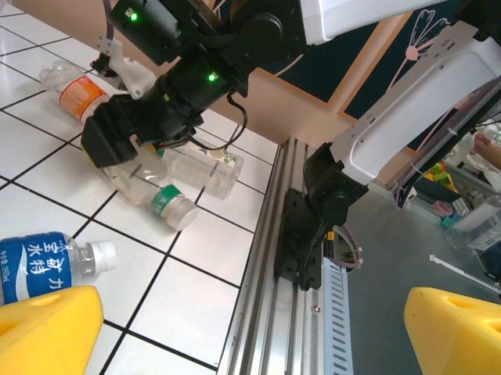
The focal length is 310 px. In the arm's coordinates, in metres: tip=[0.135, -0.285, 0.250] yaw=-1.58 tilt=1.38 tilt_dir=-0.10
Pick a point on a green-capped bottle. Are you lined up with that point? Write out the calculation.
Green-capped bottle: pixel (137, 183)
Spot straight below the gripper: below the picture
Error right in the picture ≈ -0.072 m
Error up in the picture ≈ 0.293 m
Picture right, in the arm's axes = (cos(yaw), sin(yaw)) = (cos(-1.58), sin(-1.58)) = (-0.009, -1.000)
Picture up, in the arm's axes = (-sin(yaw), cos(yaw)) = (1.000, -0.009)
Move = error right * picture right + error up * picture up = -0.072 * (-0.009, -1.000) + 0.293 * (1.000, -0.009) = (0.294, 0.069) m
New position = tip + move = (0.135, -0.285) + (0.294, 0.069) = (0.429, -0.216) m
Distance to move = sqrt(0.294^2 + 0.069^2) = 0.302 m
Lined up (within 0.02 m)? 0.302 >= 0.02, so no
